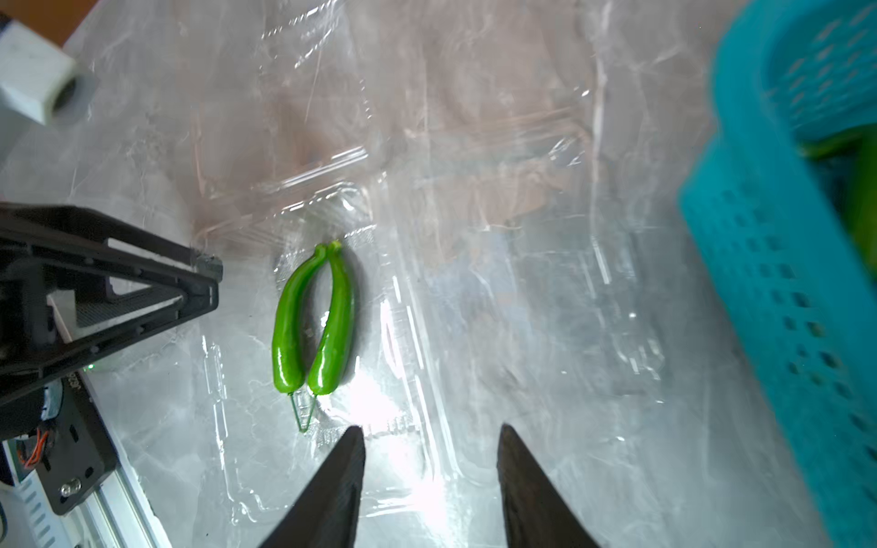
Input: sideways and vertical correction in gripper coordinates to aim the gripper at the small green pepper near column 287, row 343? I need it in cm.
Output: Left: 10.3 cm, then down: 5.5 cm
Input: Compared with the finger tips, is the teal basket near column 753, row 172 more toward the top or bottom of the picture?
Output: Top
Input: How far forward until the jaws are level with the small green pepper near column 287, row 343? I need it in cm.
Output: ~11.1 cm
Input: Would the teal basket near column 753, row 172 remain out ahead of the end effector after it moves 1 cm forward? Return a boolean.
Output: True
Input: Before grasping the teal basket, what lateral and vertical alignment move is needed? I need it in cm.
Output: Right: 10.0 cm, then up: 7.0 cm
